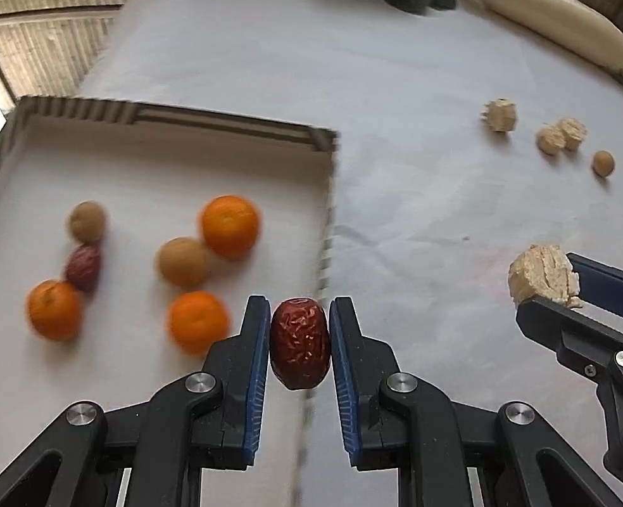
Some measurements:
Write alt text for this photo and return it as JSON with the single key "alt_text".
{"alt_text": "Robot grippers handling small food items next to a shallow tray on a white-covered surface"}

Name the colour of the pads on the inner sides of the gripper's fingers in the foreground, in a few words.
Blue

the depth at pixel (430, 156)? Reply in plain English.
Maybe 26.8 cm.

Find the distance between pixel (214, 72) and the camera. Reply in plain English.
Depth: 27.4 cm.

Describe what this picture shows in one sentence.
A black gripper holds a wrinkled red date above a white surface, beside a shallow tray of small oranges and other round items, while another gripper at the right holds a pale, crumbly lump.

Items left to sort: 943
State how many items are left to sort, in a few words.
943 items

